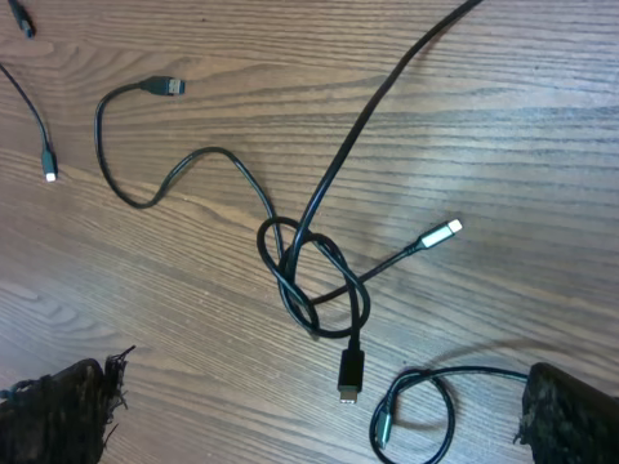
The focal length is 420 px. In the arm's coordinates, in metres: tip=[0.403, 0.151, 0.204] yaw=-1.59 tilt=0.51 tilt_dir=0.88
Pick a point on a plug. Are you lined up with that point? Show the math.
Plug: pixel (164, 85)
Going straight down, the gripper lands at: (446, 247)
Offset right in the picture ≈ -0.247 m
Offset up in the picture ≈ 0.127 m
Picture right, in the arm's axes = (cos(yaw), sin(yaw)) = (cos(-1.59), sin(-1.59)) = (-0.019, -1.000)
Picture up, in the arm's axes = (-sin(yaw), cos(yaw)) = (1.000, -0.019)
Move = offset right * picture right + offset up * picture up = -0.247 * (-0.019, -1.000) + 0.127 * (1.000, -0.019) = (0.132, 0.245) m
Goal = tip + move = (0.403, 0.151) + (0.132, 0.245) = (0.535, 0.396) m
Length of the move = sqrt(0.132^2 + 0.245^2) = 0.278 m
Lined up (within 0.02 m)? 0.278 >= 0.02, so no
